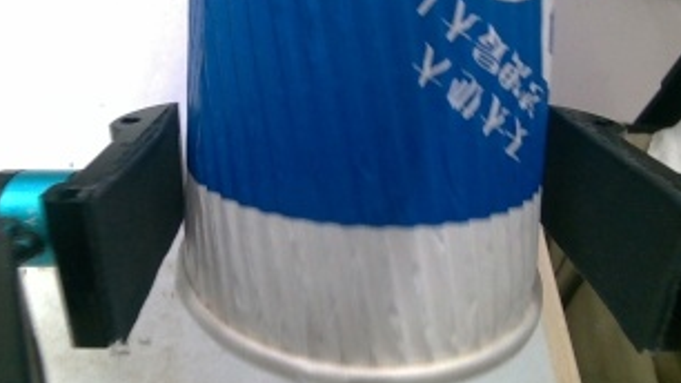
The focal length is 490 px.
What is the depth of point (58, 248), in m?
0.067
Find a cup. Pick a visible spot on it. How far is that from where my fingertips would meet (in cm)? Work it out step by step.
Where the fingertips would meet: at (357, 160), depth: about 11.4 cm
Cup: at (368, 85), depth: about 7.0 cm
Ahead = object depth - fingertip depth = 7.0 - 11.4 = -4.4 cm
Right of the fingertips: about -0.2 cm
Down from the fingertips: about -1.4 cm
Straight-line distance = sqrt(ahead^2 + right^2 + down^2) = sqrt((-4.4)^2 + (-0.2)^2 + (-1.4)^2) = 4.6 cm
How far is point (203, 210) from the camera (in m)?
0.084
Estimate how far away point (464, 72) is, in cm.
7.0
